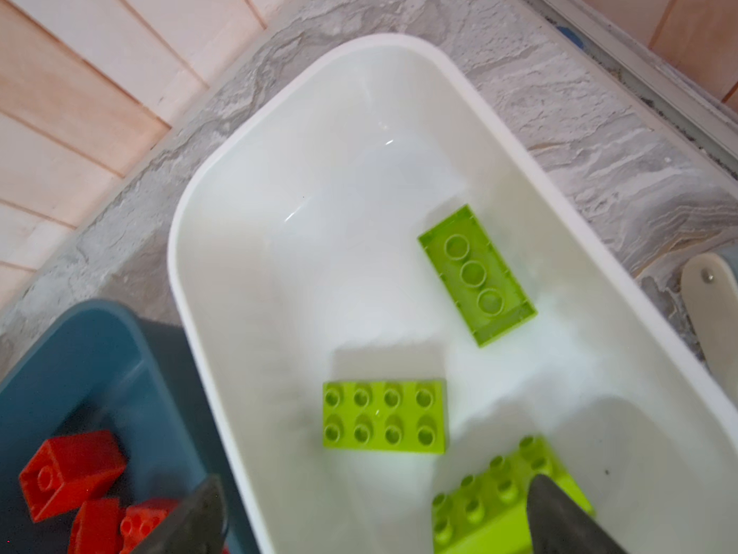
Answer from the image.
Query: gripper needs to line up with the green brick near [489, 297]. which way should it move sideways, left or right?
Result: Right.
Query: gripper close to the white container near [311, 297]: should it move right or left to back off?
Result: Right.
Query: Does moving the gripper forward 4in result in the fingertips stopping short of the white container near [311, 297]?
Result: Yes.
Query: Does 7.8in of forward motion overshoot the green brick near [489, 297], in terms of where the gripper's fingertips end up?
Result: Yes.
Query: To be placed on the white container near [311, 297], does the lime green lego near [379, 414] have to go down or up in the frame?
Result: Up.
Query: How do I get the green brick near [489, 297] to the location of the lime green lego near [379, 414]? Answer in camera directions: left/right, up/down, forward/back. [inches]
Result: Left: 2.2in; down: 2.2in; forward: 0.0in.
